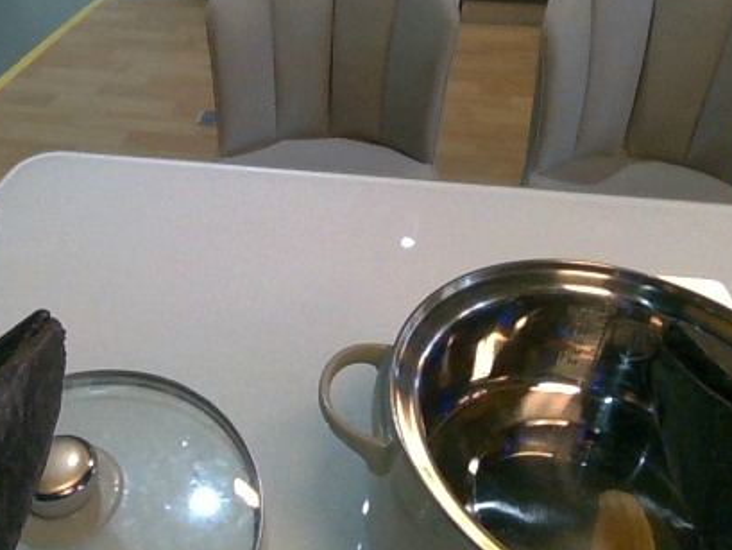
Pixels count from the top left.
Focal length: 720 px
remaining stroke from fingertips to the pot at pixel (435, 341) (centimeters):
24.3
the pot at pixel (435, 341) left or right of hand:
right
